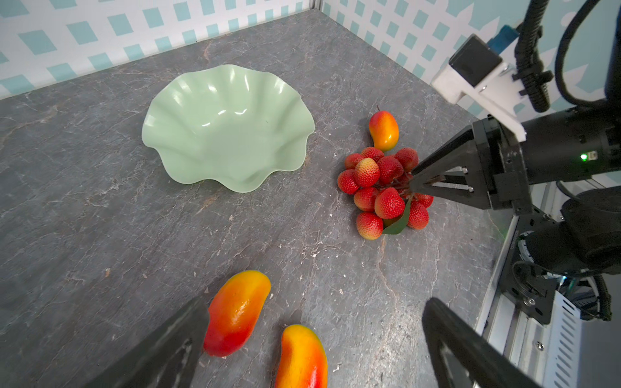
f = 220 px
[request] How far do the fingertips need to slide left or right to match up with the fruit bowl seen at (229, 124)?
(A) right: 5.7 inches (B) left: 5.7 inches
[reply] (B)
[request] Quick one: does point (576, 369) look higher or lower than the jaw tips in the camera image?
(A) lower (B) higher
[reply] (A)
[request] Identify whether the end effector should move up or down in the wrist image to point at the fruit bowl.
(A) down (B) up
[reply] (B)
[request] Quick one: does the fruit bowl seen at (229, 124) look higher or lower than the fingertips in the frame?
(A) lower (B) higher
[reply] (B)
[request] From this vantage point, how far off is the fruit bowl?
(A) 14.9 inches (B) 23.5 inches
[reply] (A)
